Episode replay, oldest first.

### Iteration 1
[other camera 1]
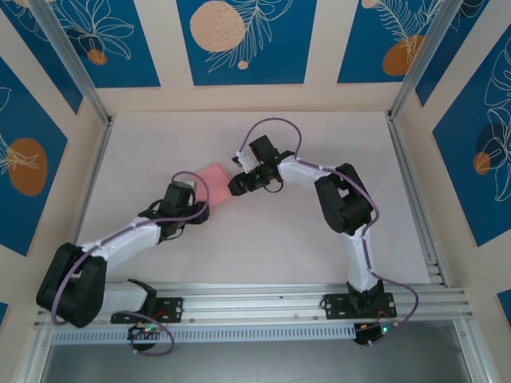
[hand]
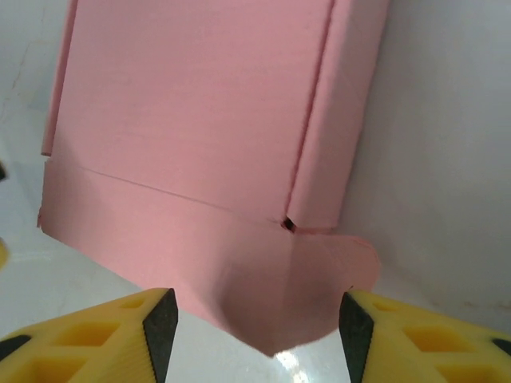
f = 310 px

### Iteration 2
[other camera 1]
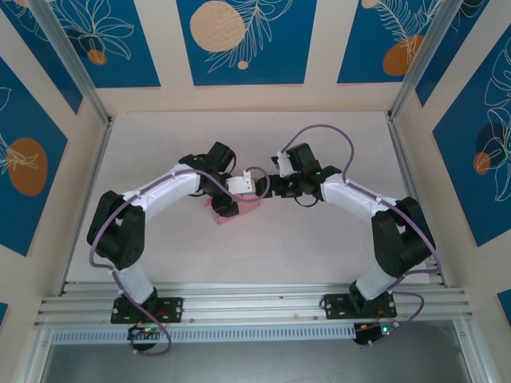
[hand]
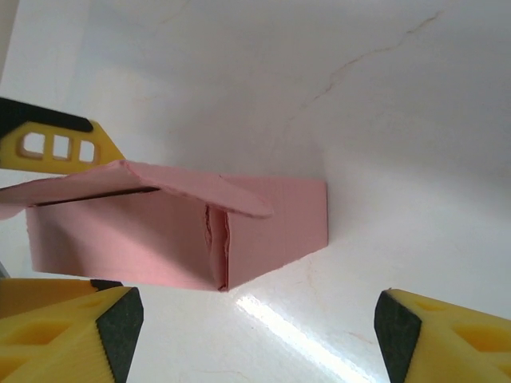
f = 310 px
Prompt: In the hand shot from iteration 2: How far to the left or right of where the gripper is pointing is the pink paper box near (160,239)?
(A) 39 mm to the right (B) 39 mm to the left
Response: (B) 39 mm to the left

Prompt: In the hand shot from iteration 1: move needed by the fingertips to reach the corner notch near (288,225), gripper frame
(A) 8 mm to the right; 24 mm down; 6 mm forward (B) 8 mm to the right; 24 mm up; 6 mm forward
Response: (B) 8 mm to the right; 24 mm up; 6 mm forward

